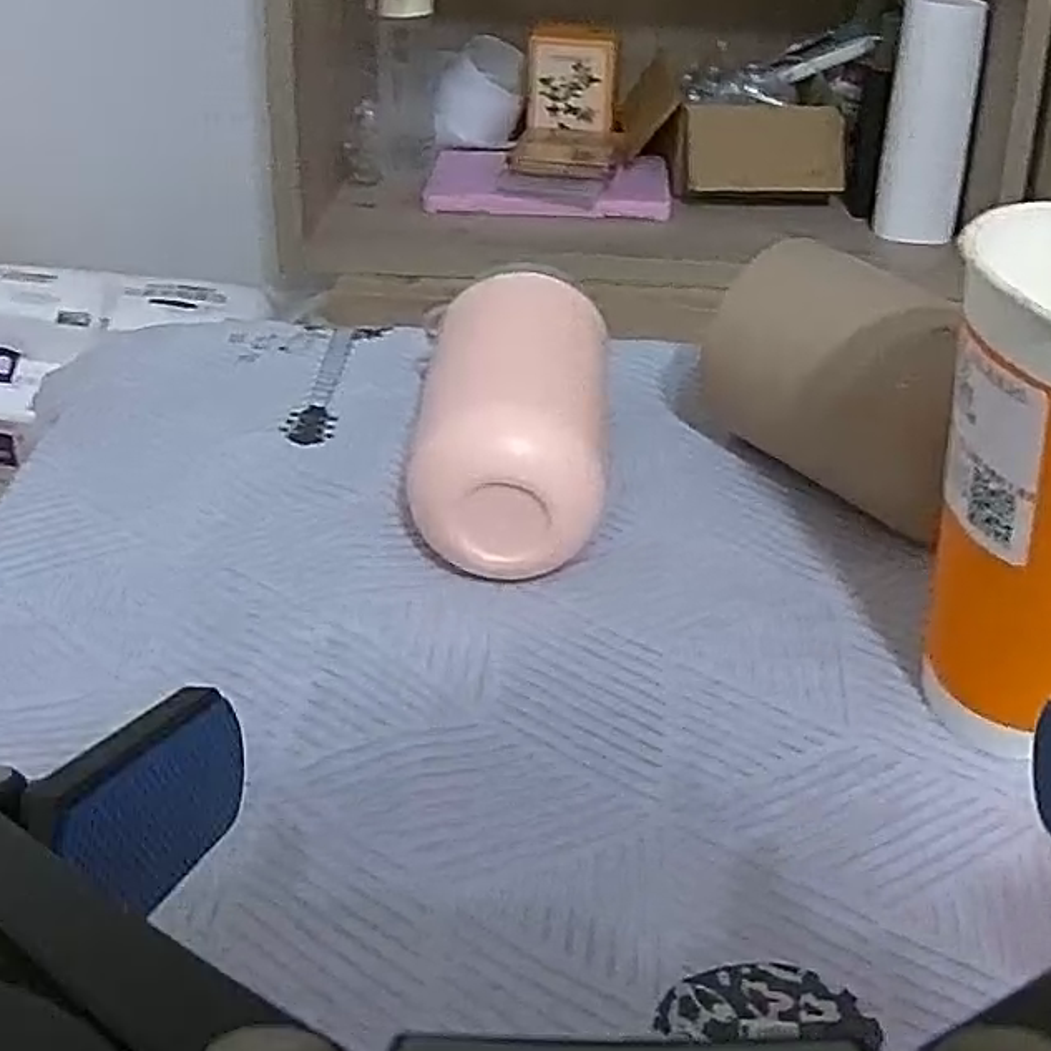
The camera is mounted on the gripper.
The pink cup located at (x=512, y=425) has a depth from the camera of 356 mm.
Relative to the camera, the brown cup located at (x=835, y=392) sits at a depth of 391 mm.
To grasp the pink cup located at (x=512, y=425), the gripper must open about 59 mm.
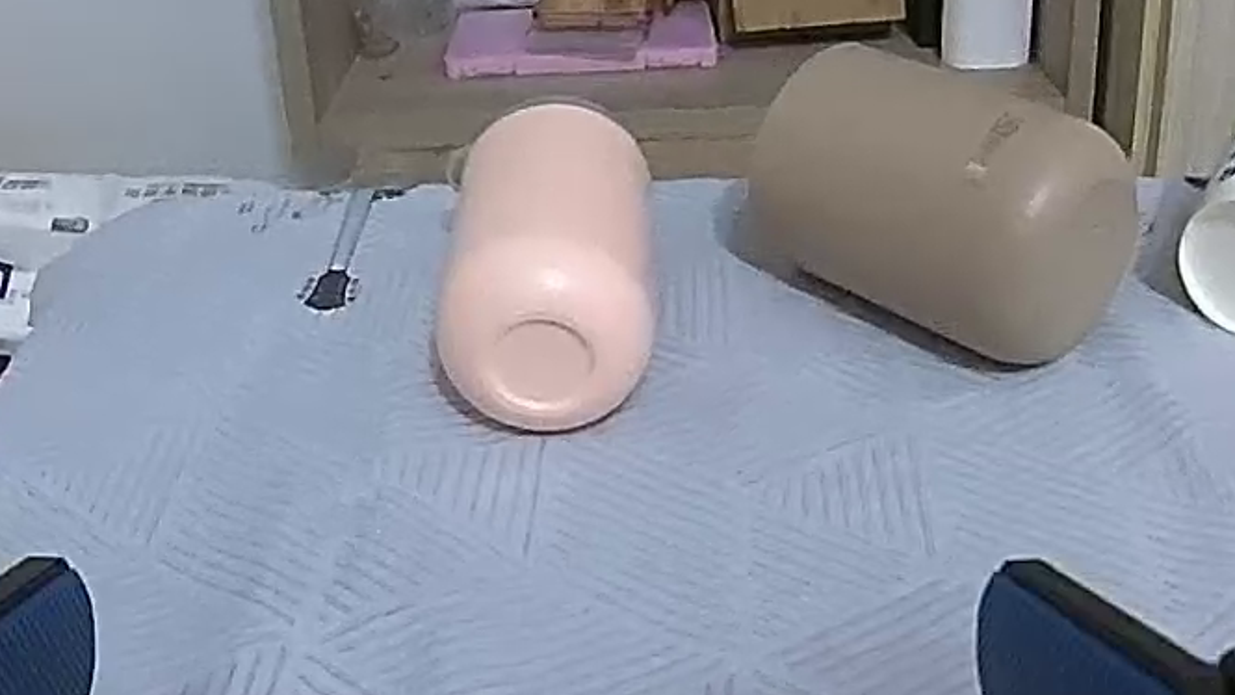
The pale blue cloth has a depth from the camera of 326 mm.
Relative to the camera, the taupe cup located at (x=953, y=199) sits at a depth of 375 mm.
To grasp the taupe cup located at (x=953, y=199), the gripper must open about 81 mm.
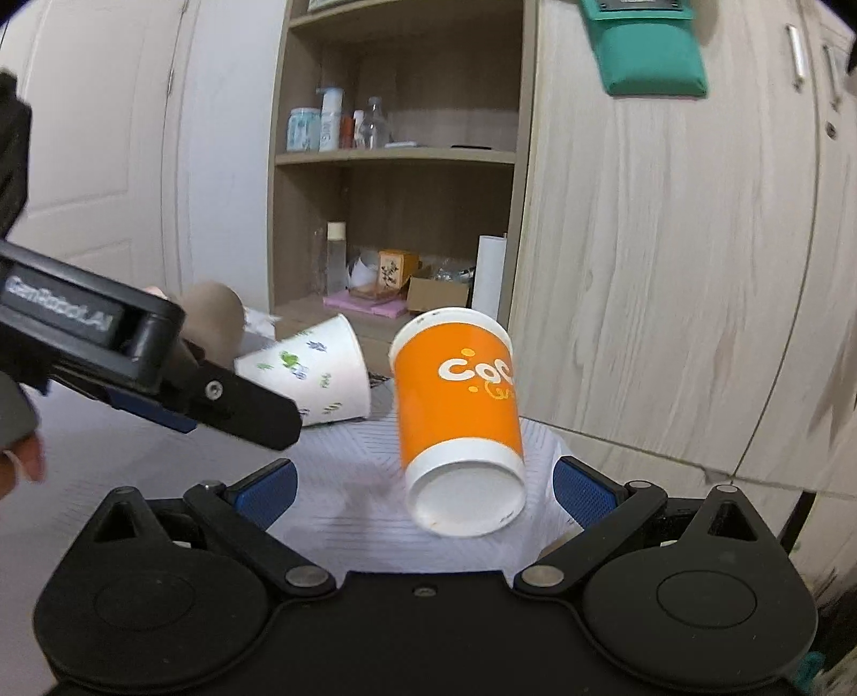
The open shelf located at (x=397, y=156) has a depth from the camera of 564 mm.
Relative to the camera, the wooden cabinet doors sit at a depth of 401 mm.
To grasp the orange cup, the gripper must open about 66 mm.
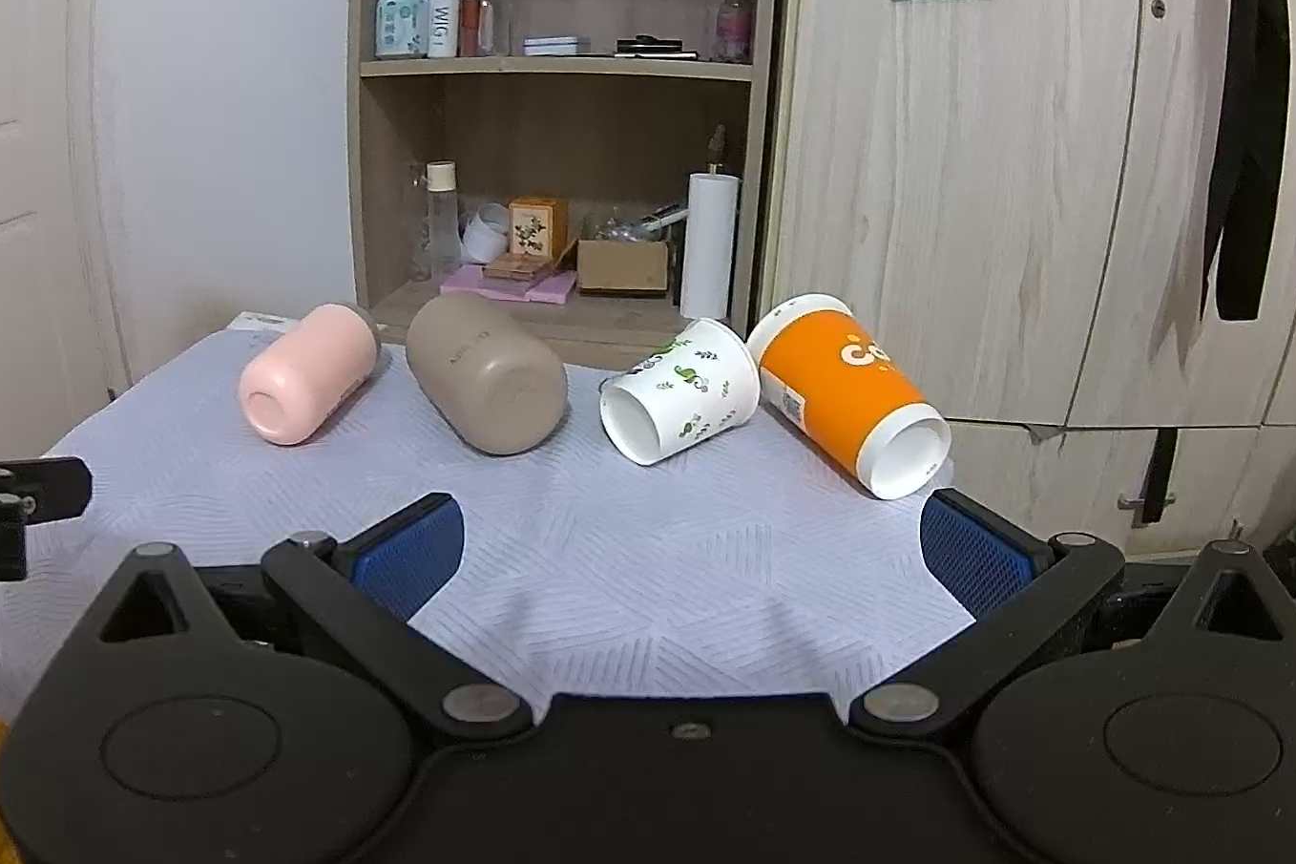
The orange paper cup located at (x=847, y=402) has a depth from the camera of 410 mm.
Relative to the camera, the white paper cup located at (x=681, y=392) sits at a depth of 409 mm.
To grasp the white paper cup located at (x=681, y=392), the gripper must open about 59 mm.
